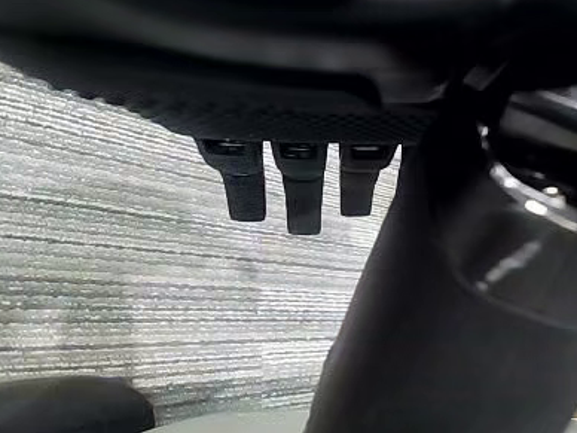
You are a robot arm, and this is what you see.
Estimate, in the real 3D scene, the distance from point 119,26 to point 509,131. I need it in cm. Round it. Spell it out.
five centimetres

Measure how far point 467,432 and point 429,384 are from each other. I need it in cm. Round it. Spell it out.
one centimetre

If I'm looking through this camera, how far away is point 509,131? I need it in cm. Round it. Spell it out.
five centimetres

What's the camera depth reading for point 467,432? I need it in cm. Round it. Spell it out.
six centimetres

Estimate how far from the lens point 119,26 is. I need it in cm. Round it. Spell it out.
five centimetres

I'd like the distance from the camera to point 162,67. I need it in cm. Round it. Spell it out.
six centimetres

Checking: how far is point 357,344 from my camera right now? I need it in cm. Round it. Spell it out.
seven centimetres

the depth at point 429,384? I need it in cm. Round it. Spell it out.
six centimetres

